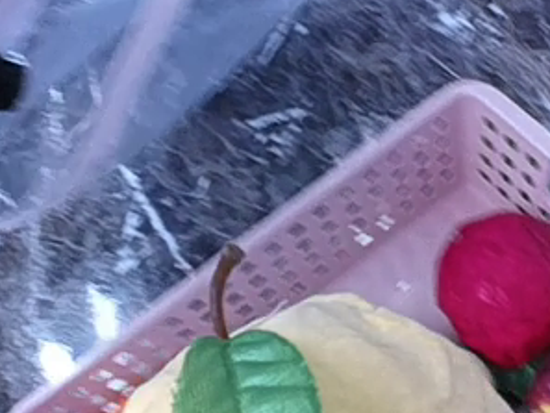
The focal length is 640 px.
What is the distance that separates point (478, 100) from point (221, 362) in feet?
0.81

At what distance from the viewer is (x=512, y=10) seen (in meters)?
0.42

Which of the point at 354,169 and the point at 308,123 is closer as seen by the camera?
the point at 354,169

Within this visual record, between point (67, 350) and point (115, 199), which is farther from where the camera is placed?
point (115, 199)

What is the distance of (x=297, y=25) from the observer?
1.521 feet

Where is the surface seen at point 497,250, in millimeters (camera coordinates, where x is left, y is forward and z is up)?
(-100, 273, -21)

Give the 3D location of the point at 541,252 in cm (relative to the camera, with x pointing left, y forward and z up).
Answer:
(-12.0, 26.8, -2.2)

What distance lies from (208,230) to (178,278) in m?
0.04

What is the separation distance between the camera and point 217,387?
80 mm

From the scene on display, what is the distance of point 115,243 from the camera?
0.41 metres

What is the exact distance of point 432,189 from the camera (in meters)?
0.35

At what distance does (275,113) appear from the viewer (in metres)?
0.43

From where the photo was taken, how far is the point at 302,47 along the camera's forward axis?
1.479 ft

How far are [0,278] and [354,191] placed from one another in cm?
27.1

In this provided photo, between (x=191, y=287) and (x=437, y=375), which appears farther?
(x=191, y=287)

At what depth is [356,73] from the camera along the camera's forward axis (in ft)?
1.40

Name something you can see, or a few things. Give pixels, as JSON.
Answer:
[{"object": "bag", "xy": [152, 39]}]

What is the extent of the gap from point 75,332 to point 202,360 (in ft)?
1.09
